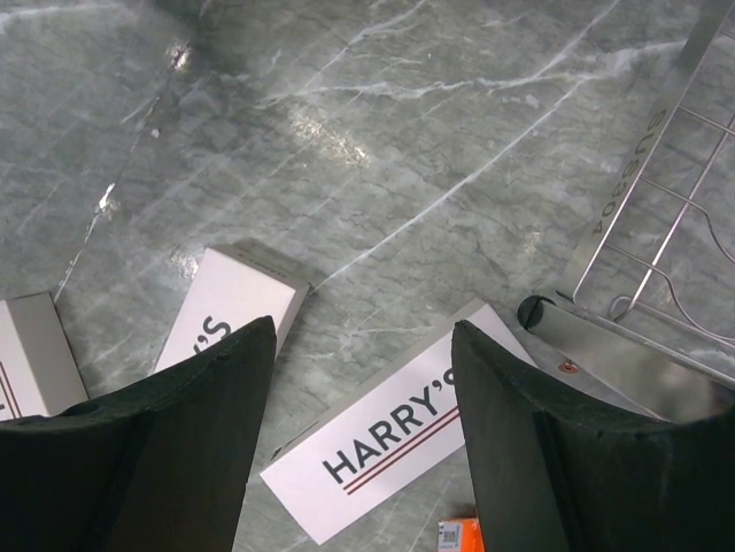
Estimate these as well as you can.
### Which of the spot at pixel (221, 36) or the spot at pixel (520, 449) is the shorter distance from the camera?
spot at pixel (520, 449)

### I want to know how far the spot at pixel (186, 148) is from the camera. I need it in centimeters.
28.0

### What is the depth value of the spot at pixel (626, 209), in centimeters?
26.6

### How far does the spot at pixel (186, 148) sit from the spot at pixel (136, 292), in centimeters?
9.8

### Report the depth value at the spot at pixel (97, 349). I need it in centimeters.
29.7

